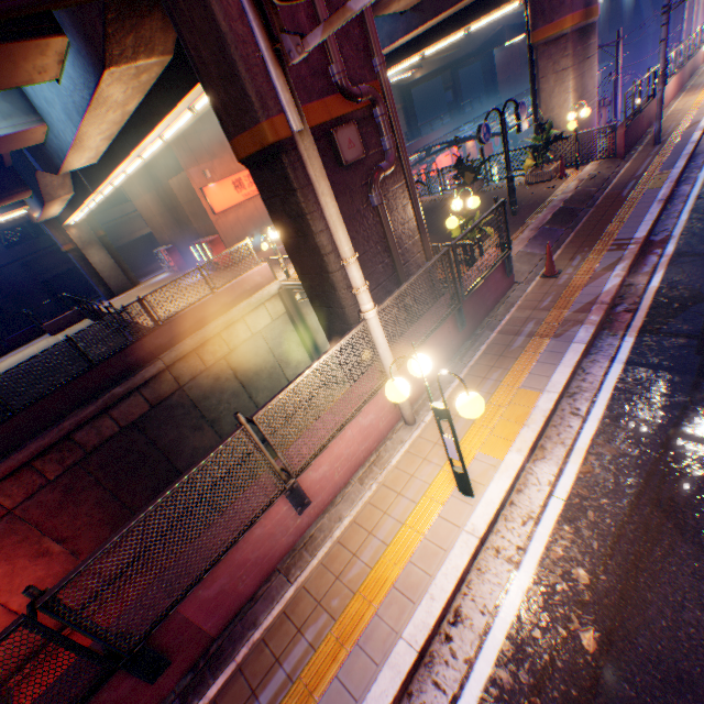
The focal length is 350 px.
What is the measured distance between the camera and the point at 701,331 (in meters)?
5.93

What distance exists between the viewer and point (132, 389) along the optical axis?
1259cm

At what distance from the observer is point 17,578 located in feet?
37.2

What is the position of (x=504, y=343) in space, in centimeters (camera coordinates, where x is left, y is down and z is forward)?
(-310, -17, 716)

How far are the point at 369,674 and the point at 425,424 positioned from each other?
11.3ft

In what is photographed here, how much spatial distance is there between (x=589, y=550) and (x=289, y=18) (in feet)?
27.2

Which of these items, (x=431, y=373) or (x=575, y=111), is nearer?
(x=431, y=373)

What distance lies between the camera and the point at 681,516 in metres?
3.95

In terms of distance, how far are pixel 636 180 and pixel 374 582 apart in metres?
14.3

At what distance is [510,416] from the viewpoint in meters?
5.62

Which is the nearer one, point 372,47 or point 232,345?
point 372,47

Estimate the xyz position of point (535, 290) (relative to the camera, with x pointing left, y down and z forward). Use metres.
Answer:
(-4.34, -1.45, 8.34)

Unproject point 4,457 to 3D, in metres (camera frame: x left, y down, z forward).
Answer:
(10.65, 3.22, 10.80)

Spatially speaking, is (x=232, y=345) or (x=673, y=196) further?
(x=232, y=345)

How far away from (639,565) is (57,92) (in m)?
14.3

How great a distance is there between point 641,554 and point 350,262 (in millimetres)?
4686

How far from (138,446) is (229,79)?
12.6 m

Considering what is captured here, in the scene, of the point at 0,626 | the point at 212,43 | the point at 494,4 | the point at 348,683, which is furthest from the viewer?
the point at 494,4

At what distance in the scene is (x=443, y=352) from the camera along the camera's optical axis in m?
7.06

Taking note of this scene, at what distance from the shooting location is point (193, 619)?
4152mm

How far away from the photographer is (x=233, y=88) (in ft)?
17.9

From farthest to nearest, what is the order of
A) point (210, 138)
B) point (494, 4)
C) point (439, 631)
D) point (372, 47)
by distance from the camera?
point (210, 138) > point (494, 4) > point (372, 47) > point (439, 631)

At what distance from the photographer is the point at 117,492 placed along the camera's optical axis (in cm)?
1292
